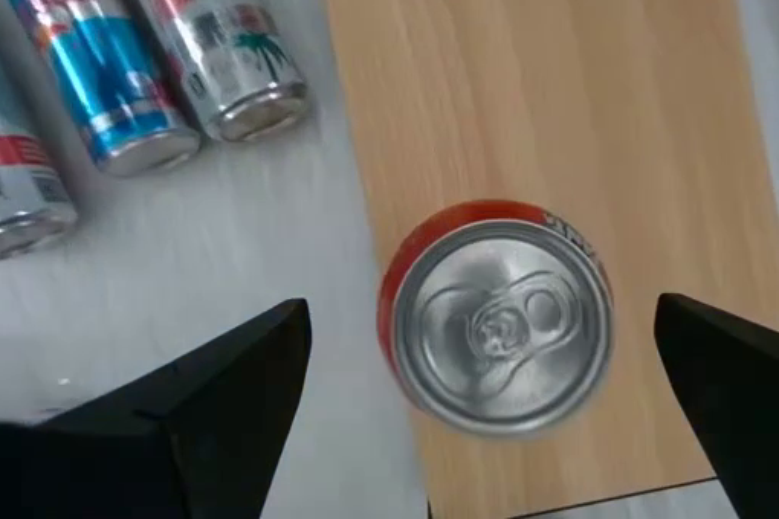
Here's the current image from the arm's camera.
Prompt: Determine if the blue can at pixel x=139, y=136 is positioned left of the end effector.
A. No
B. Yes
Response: B. Yes

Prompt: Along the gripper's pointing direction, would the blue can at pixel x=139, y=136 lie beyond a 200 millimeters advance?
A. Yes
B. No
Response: B. No

